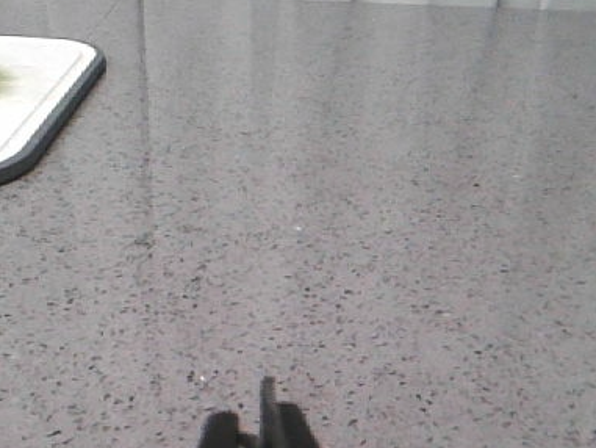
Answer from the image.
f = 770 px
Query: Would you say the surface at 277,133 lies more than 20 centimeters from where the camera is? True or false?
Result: True
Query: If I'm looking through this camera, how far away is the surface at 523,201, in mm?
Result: About 371 millimeters
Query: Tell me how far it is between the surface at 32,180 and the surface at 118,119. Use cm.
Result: About 8.8 centimeters
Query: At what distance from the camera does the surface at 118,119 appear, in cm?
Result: About 42.8 centimeters
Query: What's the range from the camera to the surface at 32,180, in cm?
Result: About 35.2 centimeters
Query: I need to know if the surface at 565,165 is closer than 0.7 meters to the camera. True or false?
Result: True
